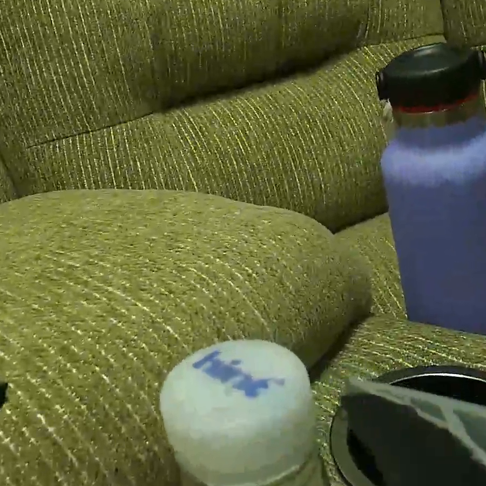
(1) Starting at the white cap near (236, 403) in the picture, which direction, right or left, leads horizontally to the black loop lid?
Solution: right
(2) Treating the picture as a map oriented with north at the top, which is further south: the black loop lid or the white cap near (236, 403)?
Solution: the white cap
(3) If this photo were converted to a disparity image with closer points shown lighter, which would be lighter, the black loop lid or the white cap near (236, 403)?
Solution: the white cap
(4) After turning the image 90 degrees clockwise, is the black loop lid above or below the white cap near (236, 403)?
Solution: below
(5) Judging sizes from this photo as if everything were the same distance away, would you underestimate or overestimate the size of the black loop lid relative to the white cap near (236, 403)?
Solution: underestimate
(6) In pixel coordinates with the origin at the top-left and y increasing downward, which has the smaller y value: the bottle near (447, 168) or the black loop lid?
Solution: the black loop lid
